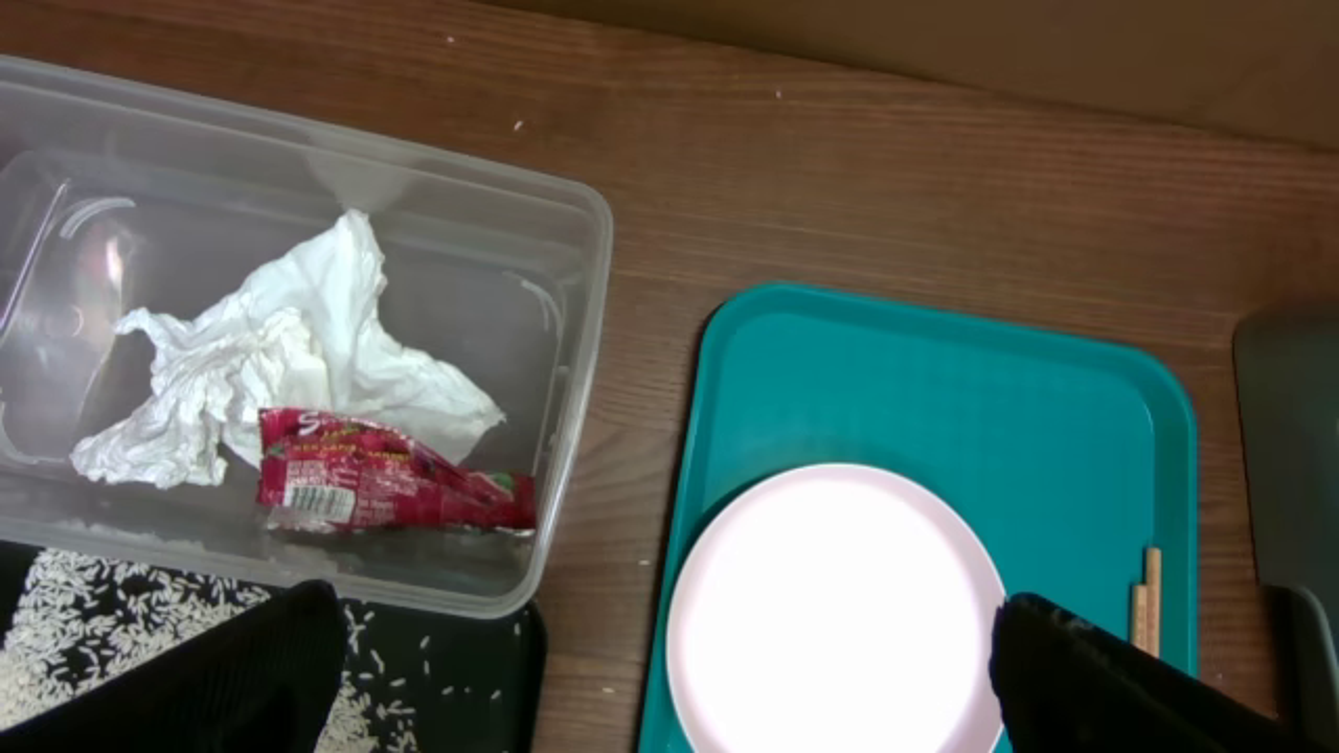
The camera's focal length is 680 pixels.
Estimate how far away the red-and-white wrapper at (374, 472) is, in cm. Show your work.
Actual size ≈ 12.5 cm
Opposite edges: (261, 469), (526, 476)
Size in the image = √((526 - 261)² + (476 - 469)²) = 265 px
Distance = focal length · actual size / size in the image = 680 · 12.5 / 265 = 32.1 cm
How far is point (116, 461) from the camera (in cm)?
31.9
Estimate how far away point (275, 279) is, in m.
0.343
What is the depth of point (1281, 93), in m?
0.418
